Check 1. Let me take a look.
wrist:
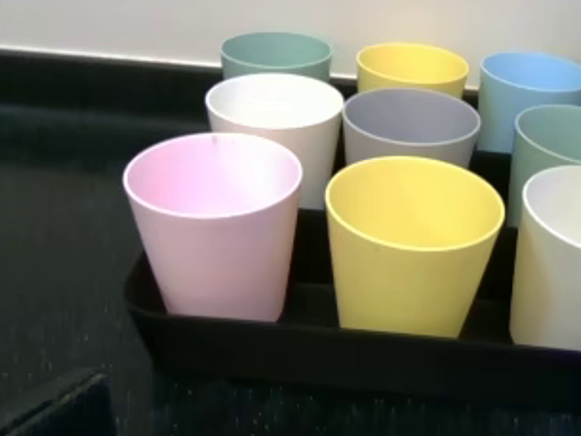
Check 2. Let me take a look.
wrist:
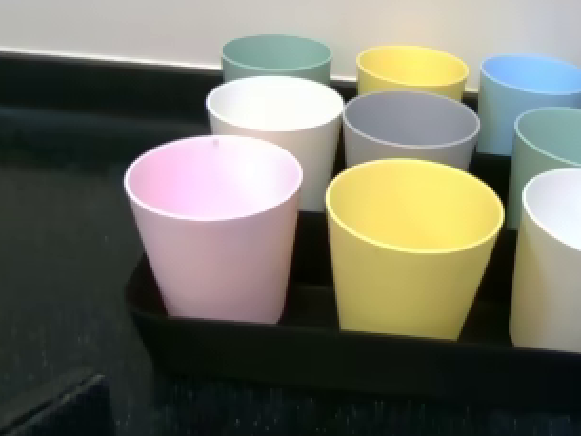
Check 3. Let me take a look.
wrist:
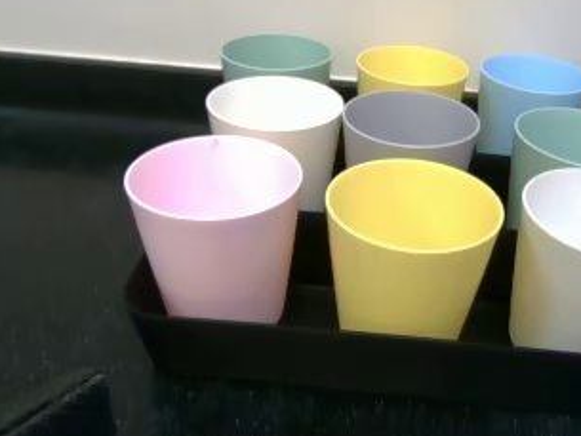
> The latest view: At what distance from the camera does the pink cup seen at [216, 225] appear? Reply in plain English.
About 246 millimetres from the camera.
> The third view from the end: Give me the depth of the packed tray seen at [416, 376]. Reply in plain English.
Its depth is about 264 millimetres.
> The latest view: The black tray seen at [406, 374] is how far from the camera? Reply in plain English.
Close to 264 millimetres.
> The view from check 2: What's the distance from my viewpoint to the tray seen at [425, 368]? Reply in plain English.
About 259 millimetres.
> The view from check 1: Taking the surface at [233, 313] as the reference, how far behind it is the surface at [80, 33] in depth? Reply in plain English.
It's 239 millimetres deeper.
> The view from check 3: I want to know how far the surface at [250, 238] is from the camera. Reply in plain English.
Its depth is about 257 millimetres.
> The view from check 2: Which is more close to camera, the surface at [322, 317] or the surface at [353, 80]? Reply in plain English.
The surface at [322, 317] is in front.
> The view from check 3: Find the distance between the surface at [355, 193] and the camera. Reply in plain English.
About 277 millimetres from the camera.
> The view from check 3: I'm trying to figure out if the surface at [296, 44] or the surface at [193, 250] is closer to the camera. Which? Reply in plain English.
The surface at [193, 250].
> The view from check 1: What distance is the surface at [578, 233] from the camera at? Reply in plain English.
Depth: 285 millimetres.
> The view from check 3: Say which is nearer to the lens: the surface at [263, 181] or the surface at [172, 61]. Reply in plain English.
The surface at [263, 181].
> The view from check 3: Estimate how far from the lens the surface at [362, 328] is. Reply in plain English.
Its depth is about 269 millimetres.
